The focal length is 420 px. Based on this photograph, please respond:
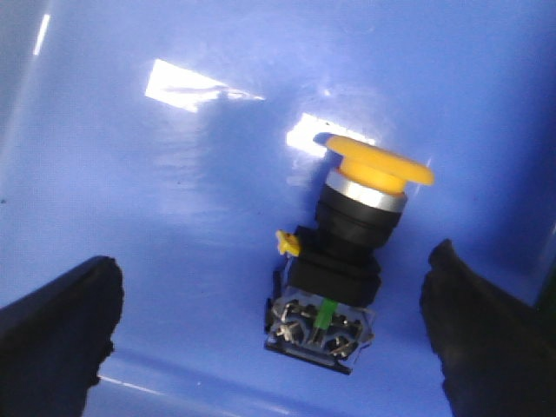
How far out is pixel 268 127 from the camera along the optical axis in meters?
0.165

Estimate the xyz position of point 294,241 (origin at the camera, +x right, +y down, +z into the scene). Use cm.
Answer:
(0.5, 1.8, 14.9)

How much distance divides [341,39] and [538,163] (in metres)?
0.092

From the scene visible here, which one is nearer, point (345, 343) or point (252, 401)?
point (345, 343)

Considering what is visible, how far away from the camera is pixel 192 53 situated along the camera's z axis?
16.0 centimetres

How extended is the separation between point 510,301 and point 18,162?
16.7cm

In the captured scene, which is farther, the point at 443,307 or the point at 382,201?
the point at 382,201

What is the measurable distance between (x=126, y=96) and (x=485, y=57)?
13.7cm

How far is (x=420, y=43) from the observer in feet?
0.534

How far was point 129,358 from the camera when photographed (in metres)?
0.175

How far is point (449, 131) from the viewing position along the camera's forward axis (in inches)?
6.58

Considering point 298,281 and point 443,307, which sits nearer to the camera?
point 443,307

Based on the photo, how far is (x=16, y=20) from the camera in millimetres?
151

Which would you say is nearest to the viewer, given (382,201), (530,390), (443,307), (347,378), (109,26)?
(530,390)

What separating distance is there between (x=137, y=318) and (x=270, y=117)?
0.316 ft

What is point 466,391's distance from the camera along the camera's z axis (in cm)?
8.4

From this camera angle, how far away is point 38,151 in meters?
0.163

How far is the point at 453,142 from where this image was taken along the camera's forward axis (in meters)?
0.168

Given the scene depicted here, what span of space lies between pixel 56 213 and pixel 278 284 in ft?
0.295

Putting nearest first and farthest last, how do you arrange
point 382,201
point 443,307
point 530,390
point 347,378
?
1. point 530,390
2. point 443,307
3. point 382,201
4. point 347,378

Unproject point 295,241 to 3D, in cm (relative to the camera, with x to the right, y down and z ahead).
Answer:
(0.6, 1.8, 14.9)

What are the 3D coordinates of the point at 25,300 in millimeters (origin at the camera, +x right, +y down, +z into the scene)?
(-44, 19, 75)

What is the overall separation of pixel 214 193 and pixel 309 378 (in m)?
0.087
